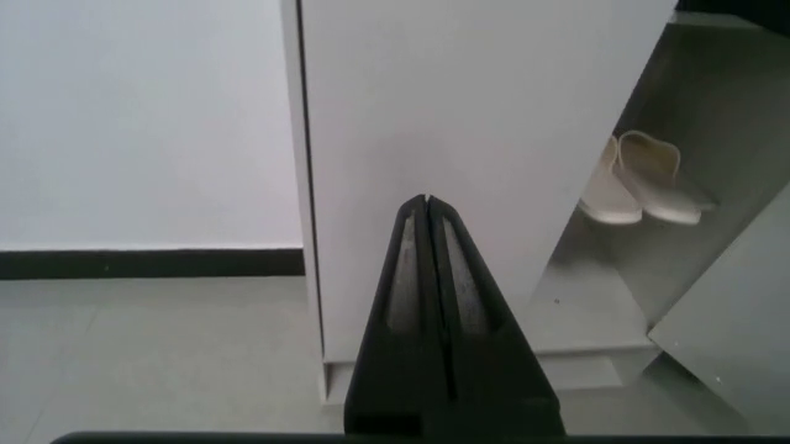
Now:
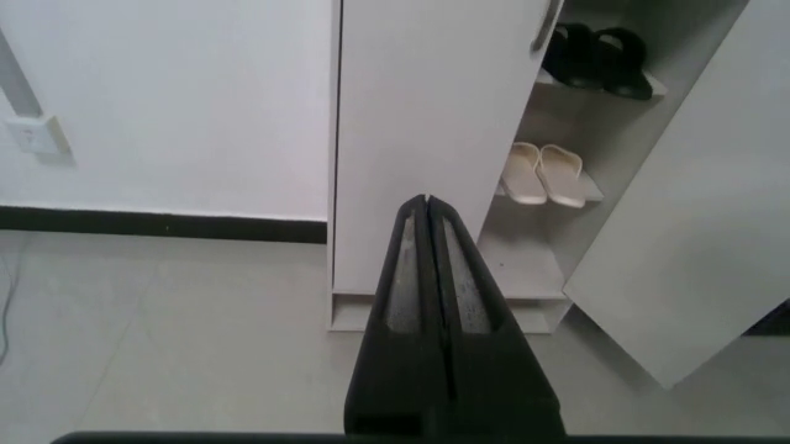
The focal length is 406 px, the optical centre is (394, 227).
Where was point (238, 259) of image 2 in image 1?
[201, 304]
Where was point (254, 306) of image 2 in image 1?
[220, 372]
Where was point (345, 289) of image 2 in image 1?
[340, 357]
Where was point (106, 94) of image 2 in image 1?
out of view
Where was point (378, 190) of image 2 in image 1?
[378, 221]
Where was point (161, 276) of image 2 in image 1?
[94, 336]
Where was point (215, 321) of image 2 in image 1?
[164, 399]
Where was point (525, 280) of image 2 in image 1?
[592, 324]
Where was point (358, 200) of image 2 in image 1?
[346, 238]
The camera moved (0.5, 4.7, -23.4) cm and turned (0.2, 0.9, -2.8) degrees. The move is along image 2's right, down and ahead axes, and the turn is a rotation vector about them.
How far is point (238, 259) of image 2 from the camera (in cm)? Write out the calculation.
In image 1: (201, 304)
Lens distortion: small
Without the rotation = (201, 304) rotated by (-0.2, -0.9, 2.8) degrees = (189, 296)
Disparity in x = 189 - 238 = -49 px
Pixels from centre = 189 - 394 = -205 px
Depth = (focal length · move right - pixels from centre · move ahead) / disparity = (406 · 0.5 - (-205) · (-23.4)) / (-49) = (203 - 4797) / (-49) = -4594 / (-49) = 93.8 cm
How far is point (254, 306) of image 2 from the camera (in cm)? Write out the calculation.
In image 1: (220, 372)
Lens distortion: small
Without the rotation = (220, 372) rotated by (-0.2, -0.9, 2.8) degrees = (205, 366)
Disparity in y = 366 - 306 = 60 px
Pixels from centre = 366 - 227 = 139 px
Depth = (focal length · move down - pixels from centre · move ahead) / disparity = (406 · 4.7 - 139 · (-23.4)) / 60 = (1908.2 - (-3252.6)) / 60 = 5160.8 / 60 = 86.0 cm
